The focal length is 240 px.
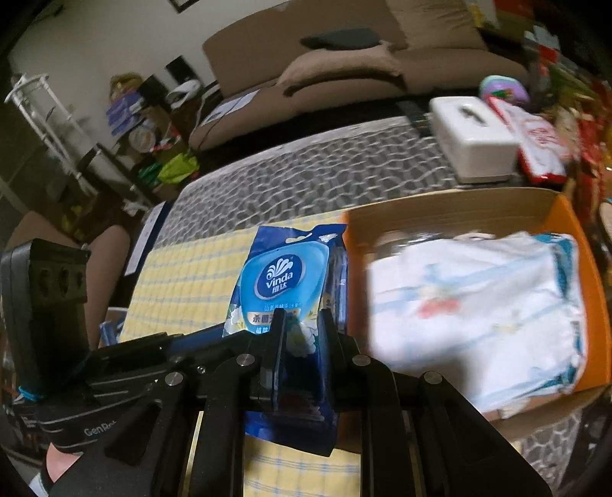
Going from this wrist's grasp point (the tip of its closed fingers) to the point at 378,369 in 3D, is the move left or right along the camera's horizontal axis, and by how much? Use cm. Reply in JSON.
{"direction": "right", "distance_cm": 2.6}

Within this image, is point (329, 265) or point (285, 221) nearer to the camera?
point (329, 265)

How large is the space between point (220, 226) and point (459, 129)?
1.597 feet

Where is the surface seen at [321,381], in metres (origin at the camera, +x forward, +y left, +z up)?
(0.105, -0.010, -0.064)

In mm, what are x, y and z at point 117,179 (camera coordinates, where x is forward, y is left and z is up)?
(1118, 1180, 479)

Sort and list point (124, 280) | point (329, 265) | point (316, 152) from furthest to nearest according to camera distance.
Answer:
point (124, 280) > point (316, 152) > point (329, 265)

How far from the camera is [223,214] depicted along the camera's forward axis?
504mm

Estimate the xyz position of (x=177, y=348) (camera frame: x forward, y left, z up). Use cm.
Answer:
(13.2, 8.2, -6.3)

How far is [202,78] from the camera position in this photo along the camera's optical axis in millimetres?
1288

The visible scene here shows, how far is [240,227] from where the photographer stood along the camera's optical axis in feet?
1.497

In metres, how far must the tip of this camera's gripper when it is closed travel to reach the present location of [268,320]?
0.020

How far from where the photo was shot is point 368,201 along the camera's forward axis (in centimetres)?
36.7

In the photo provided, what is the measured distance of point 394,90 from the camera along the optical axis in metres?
0.715

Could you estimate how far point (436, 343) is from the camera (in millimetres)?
166

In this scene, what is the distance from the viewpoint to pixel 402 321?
0.630 feet

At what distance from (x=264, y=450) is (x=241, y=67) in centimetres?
173.6

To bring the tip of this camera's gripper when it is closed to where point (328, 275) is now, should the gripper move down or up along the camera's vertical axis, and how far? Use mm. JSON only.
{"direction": "up", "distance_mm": 24}

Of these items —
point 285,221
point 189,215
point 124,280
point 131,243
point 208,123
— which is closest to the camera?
point 285,221

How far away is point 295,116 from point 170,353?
3.351 ft

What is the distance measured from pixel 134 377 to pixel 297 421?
8.8 cm

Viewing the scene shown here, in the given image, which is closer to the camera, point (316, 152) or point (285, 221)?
point (285, 221)

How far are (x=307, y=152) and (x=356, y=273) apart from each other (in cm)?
36.7

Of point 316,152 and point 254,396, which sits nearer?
point 254,396

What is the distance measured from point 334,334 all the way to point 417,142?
46.3 cm

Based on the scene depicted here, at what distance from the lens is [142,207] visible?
1.127 m

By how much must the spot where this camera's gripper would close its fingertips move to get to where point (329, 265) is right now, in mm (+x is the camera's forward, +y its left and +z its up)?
(9, -16, 30)

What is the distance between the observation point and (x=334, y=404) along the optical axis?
6.7cm
